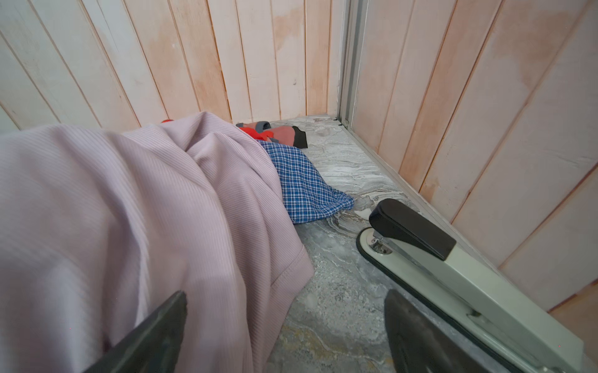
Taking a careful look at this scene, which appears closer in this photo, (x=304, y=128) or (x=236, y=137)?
(x=236, y=137)

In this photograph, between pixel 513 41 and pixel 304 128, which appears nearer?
pixel 513 41

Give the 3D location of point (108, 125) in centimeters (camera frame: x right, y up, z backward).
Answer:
(-38.7, 11.7, -45.7)

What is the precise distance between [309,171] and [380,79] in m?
0.278

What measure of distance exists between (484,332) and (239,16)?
0.535 meters

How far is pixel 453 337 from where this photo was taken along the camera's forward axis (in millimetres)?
168

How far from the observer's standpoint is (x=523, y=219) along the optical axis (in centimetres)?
22.3

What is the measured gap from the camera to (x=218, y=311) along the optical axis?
0.372 feet

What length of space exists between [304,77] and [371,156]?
0.785 ft

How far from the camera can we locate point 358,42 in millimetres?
432

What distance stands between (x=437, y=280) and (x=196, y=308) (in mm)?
192

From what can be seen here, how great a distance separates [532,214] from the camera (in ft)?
0.708

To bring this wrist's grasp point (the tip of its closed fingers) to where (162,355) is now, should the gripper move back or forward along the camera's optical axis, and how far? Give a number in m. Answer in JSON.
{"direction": "back", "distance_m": 0.022}

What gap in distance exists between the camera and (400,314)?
3.32 inches

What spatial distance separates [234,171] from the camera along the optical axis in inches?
7.86

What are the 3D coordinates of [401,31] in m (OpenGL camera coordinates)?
(0.188, 0.228, -0.336)

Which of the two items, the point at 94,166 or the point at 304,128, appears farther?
the point at 304,128

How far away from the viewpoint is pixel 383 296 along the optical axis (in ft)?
0.637

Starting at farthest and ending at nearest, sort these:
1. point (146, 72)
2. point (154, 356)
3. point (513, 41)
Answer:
point (146, 72)
point (513, 41)
point (154, 356)

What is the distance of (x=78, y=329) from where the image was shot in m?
0.074

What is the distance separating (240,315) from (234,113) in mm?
452

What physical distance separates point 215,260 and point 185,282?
0.018 meters

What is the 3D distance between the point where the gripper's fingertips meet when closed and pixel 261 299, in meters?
0.075

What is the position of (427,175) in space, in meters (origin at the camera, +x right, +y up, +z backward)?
(0.229, 0.011, -0.336)

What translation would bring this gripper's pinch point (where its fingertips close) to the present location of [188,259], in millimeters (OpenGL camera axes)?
(-52, 12, -19)

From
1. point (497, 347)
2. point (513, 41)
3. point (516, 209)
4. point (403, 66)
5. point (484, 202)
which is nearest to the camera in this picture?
point (497, 347)

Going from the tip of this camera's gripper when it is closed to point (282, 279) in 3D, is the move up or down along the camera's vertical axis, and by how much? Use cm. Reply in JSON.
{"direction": "down", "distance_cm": 3.4}
